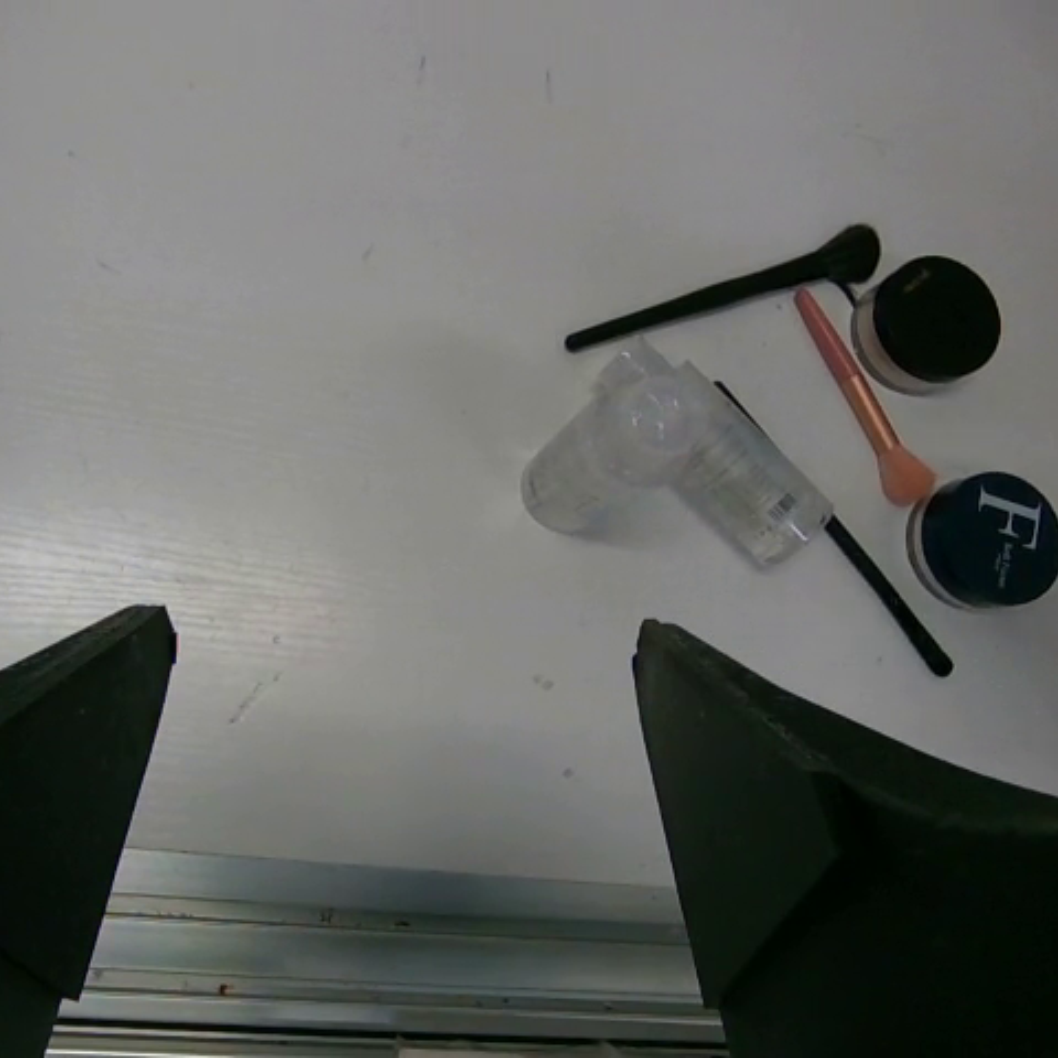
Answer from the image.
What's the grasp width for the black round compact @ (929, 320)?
about 6.8 cm

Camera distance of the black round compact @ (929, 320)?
about 41.0 cm

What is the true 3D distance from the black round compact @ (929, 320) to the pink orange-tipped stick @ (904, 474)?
about 7.4 cm

